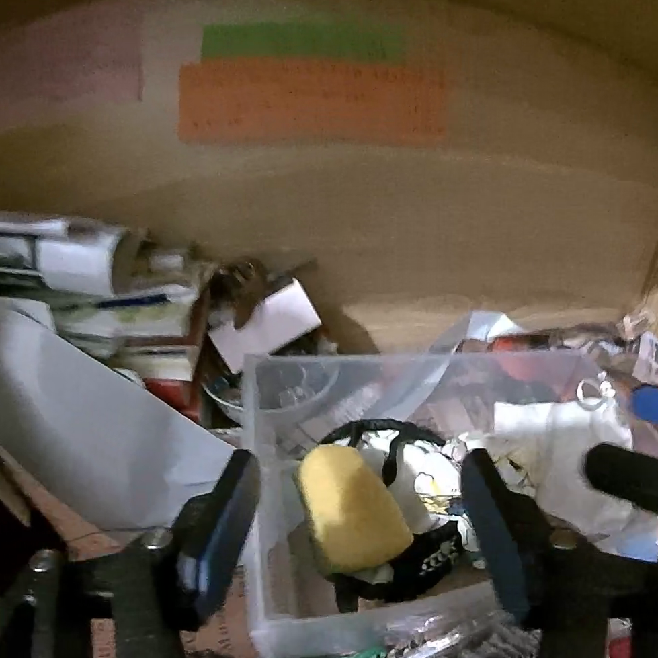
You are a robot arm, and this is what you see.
What does the yellow sponge measure across? Measure in millimetres.
40

